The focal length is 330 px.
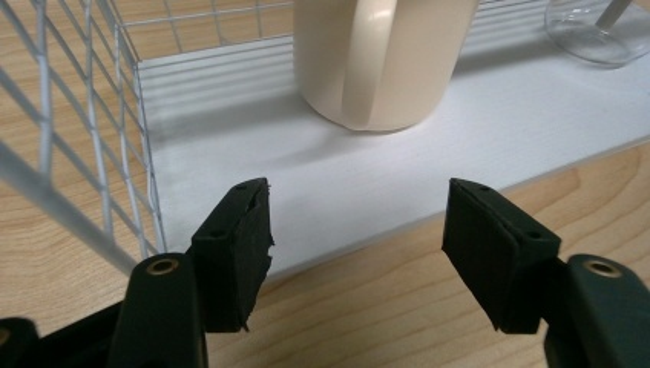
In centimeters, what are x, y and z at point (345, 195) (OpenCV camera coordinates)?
(1.0, 0.5, 15.5)

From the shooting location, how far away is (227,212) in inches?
3.12

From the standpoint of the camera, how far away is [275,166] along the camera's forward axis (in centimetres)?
16.2

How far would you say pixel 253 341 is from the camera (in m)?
0.13

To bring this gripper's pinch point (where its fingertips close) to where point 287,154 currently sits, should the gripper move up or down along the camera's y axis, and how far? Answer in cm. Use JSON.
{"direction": "up", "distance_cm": 2.2}

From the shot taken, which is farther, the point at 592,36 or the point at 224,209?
the point at 592,36

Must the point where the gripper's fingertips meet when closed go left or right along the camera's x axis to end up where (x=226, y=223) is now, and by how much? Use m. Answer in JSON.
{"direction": "left", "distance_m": 0.032}

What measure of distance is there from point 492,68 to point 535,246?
0.606 feet

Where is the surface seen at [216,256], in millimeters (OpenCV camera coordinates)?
(-22, 15, 68)

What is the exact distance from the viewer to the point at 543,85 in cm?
20.9

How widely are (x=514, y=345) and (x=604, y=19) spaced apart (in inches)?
9.08

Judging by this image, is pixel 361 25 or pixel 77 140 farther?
pixel 77 140

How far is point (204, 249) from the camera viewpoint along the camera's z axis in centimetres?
6.8

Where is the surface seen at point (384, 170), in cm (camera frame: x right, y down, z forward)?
(2.9, -0.7, 16.4)

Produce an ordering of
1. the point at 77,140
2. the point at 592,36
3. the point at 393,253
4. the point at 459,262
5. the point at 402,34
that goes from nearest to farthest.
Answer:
the point at 459,262 → the point at 402,34 → the point at 393,253 → the point at 77,140 → the point at 592,36

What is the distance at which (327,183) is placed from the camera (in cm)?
15.8

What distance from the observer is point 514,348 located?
136 mm

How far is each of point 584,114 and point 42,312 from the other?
0.952ft

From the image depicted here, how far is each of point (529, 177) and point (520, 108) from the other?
51 mm

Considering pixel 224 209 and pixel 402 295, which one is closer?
pixel 224 209

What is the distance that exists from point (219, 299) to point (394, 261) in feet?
0.33

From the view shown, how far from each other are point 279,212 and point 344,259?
3.7 centimetres

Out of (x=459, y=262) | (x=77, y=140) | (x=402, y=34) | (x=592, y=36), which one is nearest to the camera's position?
(x=459, y=262)

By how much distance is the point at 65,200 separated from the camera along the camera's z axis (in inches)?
2.69

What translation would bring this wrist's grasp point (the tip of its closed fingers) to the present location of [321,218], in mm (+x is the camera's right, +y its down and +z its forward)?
(-11, 8, 34)

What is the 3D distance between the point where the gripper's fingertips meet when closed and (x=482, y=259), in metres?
0.04

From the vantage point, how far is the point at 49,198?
2.53 inches
